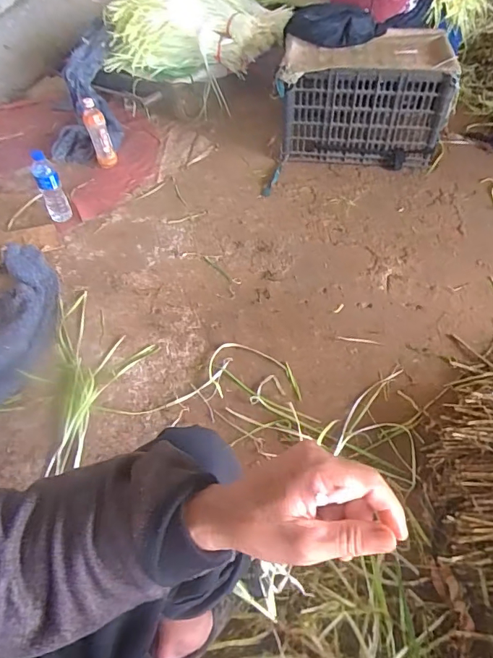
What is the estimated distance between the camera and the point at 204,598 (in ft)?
1.627

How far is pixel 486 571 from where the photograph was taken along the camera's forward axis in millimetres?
679

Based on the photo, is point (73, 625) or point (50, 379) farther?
point (50, 379)

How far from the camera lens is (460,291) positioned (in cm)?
115.6

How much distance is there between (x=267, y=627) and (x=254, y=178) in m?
1.252

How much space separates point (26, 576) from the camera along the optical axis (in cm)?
32.9

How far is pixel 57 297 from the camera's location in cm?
119.1

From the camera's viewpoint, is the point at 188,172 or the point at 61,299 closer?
the point at 61,299

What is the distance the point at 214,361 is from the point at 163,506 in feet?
2.385

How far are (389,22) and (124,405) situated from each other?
1.599m

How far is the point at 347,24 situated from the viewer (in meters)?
1.454

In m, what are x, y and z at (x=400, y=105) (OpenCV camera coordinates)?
(0.482, -0.696, 1.396)

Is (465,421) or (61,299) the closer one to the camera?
(465,421)

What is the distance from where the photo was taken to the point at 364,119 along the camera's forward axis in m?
1.437

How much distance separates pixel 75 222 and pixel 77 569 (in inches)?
49.59

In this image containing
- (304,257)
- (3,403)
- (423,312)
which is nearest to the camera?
(3,403)

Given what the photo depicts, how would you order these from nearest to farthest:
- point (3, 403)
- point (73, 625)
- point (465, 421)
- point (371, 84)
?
point (73, 625), point (465, 421), point (3, 403), point (371, 84)

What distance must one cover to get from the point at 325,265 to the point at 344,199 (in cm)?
32.0

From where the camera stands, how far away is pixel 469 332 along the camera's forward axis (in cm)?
106.6

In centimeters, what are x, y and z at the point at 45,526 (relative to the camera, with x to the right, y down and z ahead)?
(-15.2, 14.9, 33.9)

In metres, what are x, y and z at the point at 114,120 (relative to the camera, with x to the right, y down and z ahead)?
(-0.501, -0.792, 1.698)

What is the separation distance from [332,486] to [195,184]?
1344mm

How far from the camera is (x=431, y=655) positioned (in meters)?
0.670
